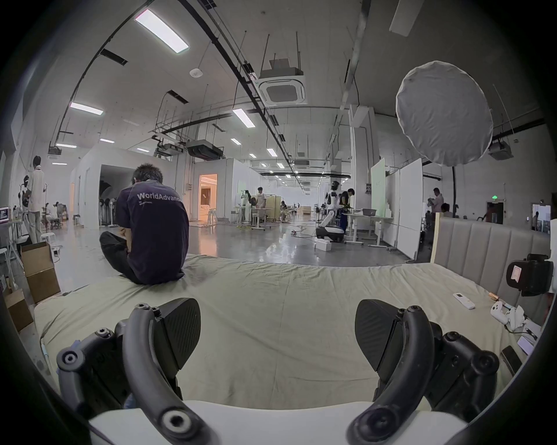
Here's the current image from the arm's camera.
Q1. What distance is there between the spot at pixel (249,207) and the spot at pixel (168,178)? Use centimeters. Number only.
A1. 421.4

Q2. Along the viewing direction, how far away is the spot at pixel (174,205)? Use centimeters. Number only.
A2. 70.6

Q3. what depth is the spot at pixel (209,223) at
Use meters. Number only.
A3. 6.307

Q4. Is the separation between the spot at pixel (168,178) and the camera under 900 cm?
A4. yes

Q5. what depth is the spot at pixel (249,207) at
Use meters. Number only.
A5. 6.584

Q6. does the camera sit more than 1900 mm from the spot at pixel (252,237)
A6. yes

